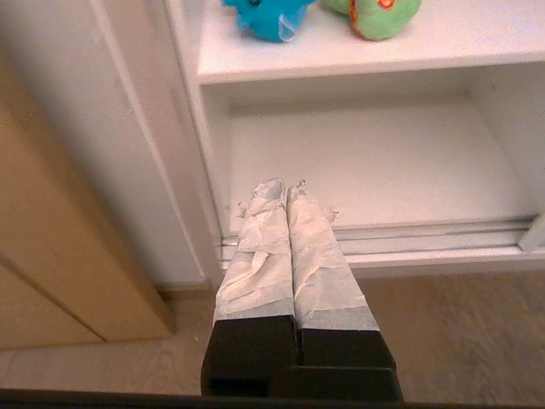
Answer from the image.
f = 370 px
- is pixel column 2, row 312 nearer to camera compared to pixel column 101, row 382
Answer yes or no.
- yes
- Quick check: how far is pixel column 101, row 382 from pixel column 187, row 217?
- about 43.7 cm
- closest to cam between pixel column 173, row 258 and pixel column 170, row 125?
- pixel column 170, row 125
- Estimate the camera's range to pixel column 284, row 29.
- about 56.6 cm
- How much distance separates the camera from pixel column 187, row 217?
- about 65.4 cm
